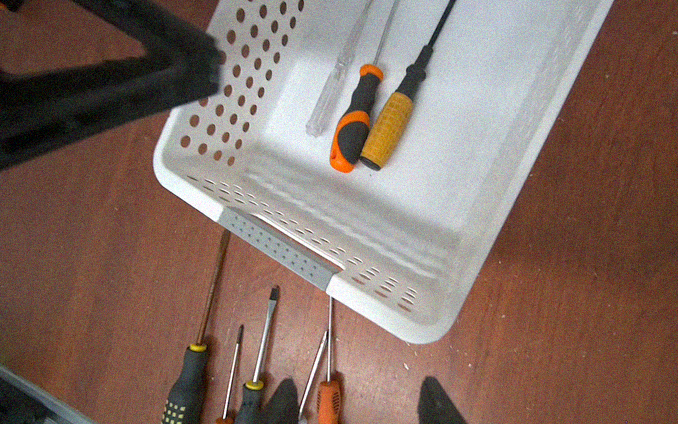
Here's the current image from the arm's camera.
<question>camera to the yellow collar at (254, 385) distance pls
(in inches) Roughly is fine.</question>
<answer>Around 10 in</answer>
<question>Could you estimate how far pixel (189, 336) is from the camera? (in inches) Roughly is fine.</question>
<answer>Around 11 in</answer>
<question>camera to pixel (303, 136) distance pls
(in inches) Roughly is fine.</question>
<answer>Around 11 in</answer>
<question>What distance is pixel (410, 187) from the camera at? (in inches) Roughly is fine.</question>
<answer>Around 9 in</answer>
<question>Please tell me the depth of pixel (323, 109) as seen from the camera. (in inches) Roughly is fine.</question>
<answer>Around 10 in</answer>
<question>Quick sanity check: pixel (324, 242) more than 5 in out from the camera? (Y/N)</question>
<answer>Y</answer>
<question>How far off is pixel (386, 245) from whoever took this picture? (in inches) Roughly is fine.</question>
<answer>Around 9 in</answer>
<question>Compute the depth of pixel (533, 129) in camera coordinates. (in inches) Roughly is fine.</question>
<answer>Around 6 in</answer>
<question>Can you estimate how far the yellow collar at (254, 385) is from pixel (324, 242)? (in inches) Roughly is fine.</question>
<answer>Around 5 in</answer>
